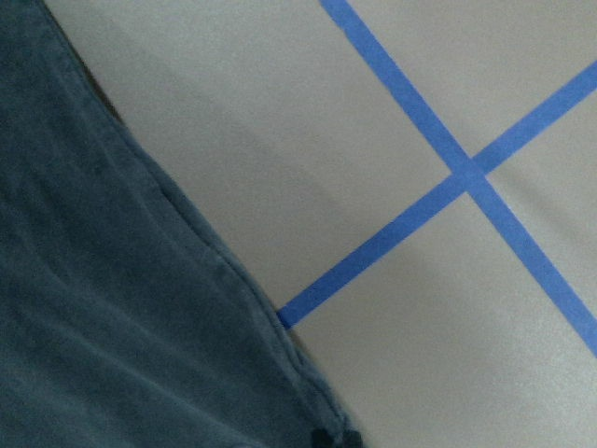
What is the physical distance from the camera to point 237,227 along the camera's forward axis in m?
0.198

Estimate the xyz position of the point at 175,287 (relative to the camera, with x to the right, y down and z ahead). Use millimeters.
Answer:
(-53, 28, 185)

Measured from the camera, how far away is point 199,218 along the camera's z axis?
19.3cm

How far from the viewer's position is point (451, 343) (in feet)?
0.640

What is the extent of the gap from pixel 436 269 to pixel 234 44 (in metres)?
0.137

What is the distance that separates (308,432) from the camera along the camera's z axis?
0.177 meters

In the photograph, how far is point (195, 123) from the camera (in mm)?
198

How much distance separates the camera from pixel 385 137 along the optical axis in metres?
0.195

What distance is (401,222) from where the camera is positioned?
0.195 m

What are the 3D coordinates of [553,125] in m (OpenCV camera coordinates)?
(0.113, -0.043, 0.192)

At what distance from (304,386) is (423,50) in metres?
0.156

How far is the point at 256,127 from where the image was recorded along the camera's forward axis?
0.197 meters

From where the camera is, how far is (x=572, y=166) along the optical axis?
192 millimetres

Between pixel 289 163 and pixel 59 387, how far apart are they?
140mm

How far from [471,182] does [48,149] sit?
0.616 feet

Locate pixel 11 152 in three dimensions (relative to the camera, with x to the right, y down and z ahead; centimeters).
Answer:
(-12.6, -3.1, 18.8)

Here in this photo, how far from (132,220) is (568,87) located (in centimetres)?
20.1

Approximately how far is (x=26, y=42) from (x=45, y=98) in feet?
0.088
